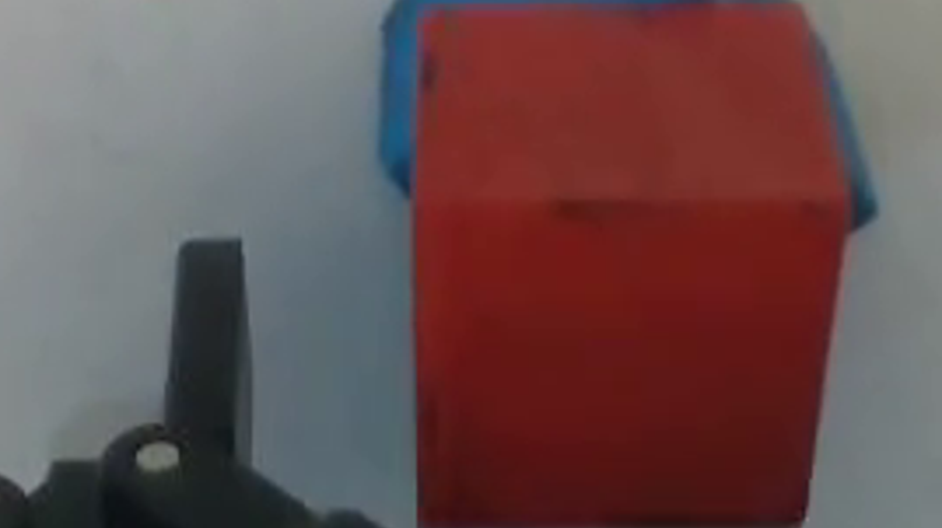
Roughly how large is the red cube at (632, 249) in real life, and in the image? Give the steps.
Real span: about 6.4 cm
Opposite edges: (632, 8), (632, 526)
Span in the image = 526 - 8 = 518 px
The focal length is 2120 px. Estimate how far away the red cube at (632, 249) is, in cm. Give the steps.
Distance from the camera = focal length * real span / span in the image = 2120 * 6.4 / 518 = 26.2 cm
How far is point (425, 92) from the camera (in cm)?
25.5
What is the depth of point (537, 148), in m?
0.244
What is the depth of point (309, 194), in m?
0.347
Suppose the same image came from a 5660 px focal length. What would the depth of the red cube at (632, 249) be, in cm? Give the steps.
Distance from the camera = focal length * real span / span in the image = 5660 * 6.4 / 518 = 69.9 cm
